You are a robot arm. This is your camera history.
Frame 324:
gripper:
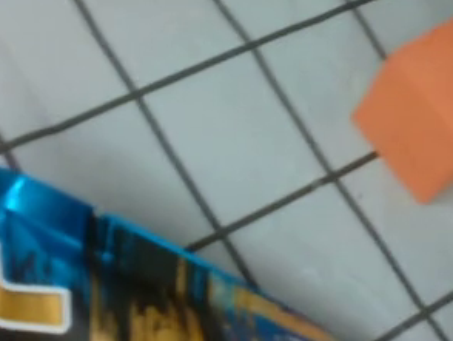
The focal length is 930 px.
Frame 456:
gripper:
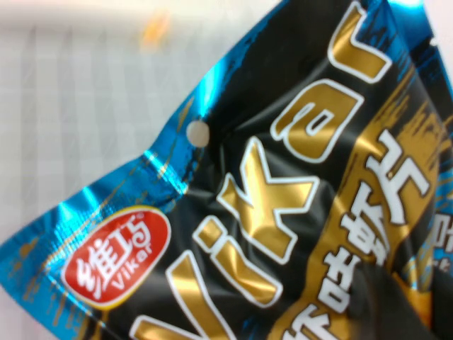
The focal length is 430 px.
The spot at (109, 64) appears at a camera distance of 524mm.
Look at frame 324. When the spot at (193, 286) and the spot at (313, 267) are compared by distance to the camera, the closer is the spot at (193, 286).
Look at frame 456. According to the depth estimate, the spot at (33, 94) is 483mm from the camera.
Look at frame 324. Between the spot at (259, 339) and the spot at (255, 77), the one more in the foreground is the spot at (259, 339).
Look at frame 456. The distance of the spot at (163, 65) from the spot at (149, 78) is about 29mm.
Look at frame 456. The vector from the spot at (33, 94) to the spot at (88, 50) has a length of 83mm.
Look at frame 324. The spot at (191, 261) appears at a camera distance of 214mm.
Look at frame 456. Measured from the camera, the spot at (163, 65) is 558mm away.
